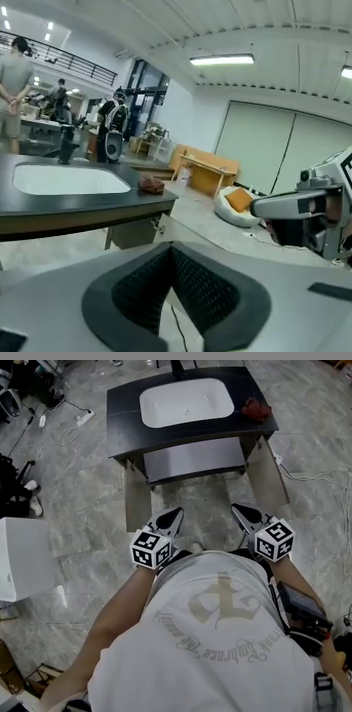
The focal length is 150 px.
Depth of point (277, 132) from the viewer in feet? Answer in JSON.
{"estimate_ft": 10.9}
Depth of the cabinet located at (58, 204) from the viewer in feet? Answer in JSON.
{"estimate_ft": 1.1}
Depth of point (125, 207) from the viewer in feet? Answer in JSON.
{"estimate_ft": 1.6}
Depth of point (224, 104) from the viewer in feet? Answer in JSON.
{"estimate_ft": 13.0}
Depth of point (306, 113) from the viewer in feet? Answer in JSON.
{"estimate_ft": 9.6}
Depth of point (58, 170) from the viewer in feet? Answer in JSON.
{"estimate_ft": 1.8}
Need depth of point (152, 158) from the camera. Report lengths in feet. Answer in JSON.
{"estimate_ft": 15.9}
